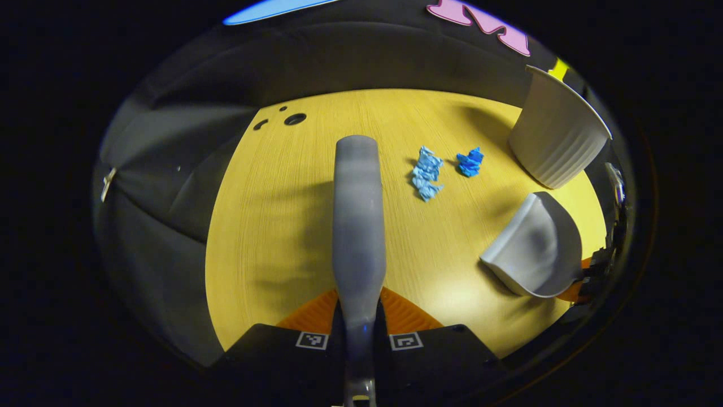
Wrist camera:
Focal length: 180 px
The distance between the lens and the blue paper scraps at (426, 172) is 25 cm.
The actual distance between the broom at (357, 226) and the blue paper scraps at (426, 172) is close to 19 cm.
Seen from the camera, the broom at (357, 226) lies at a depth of 11 cm.
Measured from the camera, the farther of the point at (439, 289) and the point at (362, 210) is the point at (439, 289).
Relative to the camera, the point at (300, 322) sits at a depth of 8 cm.
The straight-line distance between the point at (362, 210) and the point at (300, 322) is 9 cm.
